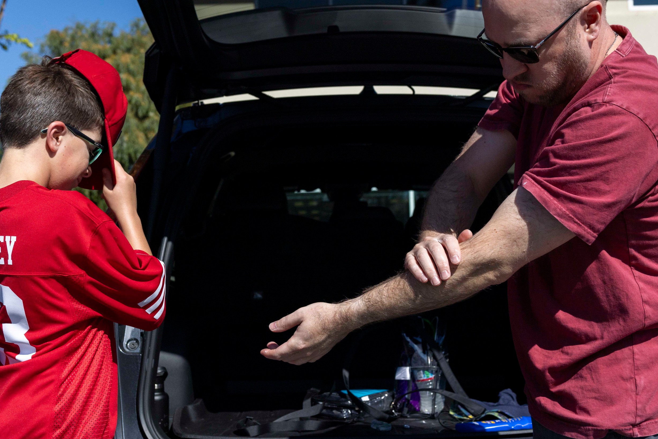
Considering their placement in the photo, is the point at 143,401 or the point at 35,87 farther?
the point at 143,401

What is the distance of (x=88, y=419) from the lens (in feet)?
5.36

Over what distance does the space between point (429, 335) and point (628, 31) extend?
1.57 meters

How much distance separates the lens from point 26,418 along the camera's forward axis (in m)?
1.55

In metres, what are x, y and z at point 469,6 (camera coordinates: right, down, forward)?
(0.44, -0.67, 2.31)

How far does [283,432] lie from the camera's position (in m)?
2.40

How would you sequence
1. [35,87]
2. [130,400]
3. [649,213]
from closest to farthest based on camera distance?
[649,213], [35,87], [130,400]

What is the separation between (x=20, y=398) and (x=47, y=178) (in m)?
0.48

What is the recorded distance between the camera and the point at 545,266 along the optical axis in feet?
5.02

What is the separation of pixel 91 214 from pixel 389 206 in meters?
2.30

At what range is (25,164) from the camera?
1.64 metres

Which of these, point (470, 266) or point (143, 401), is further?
point (143, 401)

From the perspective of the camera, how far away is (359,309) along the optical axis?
1.53 meters

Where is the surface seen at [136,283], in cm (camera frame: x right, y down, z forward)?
(-43, 14, 166)

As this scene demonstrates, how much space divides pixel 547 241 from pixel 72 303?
0.99m

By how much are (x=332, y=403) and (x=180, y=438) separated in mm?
595

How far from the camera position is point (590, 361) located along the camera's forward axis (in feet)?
4.72

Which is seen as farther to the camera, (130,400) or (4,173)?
(130,400)

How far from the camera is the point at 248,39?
2.44 meters

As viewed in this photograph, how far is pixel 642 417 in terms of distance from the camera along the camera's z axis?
140cm

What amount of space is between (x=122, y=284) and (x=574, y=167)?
0.98 meters

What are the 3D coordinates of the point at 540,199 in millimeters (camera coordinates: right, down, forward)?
(401, -38, 1381)

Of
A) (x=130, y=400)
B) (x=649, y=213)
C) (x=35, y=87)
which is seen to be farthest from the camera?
(x=130, y=400)
